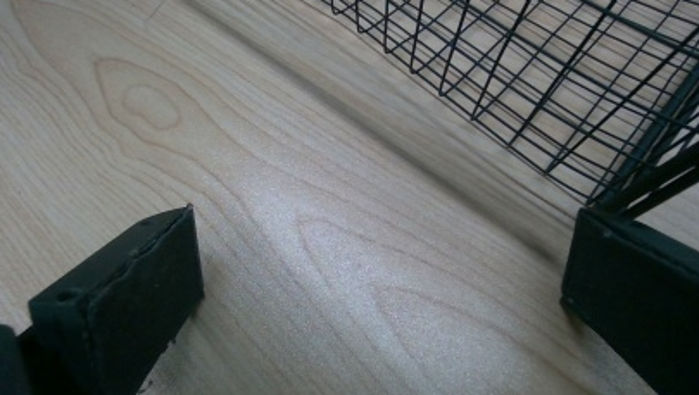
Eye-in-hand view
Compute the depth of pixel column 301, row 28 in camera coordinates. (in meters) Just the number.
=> 0.138
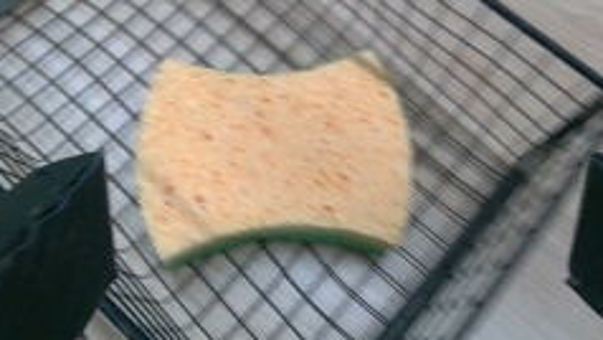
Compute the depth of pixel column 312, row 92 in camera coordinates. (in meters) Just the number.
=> 0.209
